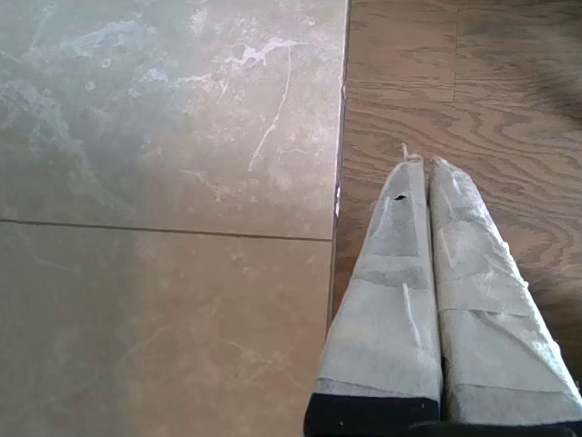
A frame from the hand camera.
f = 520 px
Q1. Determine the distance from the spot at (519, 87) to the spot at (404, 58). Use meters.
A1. 0.140m

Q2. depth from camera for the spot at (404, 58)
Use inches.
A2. 23.6in

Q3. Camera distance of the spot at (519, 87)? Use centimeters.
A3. 57.8cm

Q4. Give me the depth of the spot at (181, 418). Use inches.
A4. 23.8in

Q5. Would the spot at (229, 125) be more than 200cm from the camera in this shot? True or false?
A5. false

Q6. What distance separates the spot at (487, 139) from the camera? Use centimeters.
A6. 58.3cm

